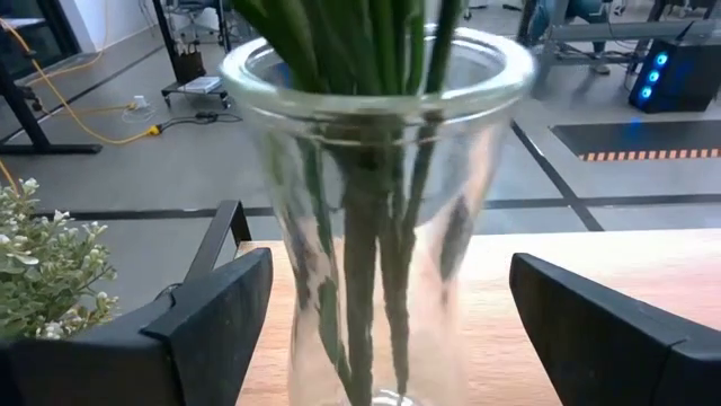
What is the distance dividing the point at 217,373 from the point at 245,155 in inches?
98.63

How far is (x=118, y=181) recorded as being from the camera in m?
2.22

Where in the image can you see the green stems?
[372, 169]

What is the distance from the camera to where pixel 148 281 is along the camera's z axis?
1583 mm

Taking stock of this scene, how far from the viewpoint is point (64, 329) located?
0.20m

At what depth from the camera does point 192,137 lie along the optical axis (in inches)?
104.93

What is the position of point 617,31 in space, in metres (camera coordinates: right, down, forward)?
(1.950, -1.336, 2.758)

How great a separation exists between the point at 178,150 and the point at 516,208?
2.20m

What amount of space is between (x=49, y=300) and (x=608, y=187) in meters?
2.35

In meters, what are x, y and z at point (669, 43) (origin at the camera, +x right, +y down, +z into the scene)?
(2.111, -1.117, 2.484)

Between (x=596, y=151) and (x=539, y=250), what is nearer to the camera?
(x=539, y=250)

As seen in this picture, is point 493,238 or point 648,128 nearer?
point 493,238

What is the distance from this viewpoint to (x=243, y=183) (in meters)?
2.17

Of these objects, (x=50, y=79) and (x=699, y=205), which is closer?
(x=699, y=205)

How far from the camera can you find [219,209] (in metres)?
0.21

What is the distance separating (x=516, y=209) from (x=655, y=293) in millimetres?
1794

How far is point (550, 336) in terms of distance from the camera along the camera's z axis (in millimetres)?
89

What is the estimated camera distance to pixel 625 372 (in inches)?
2.66
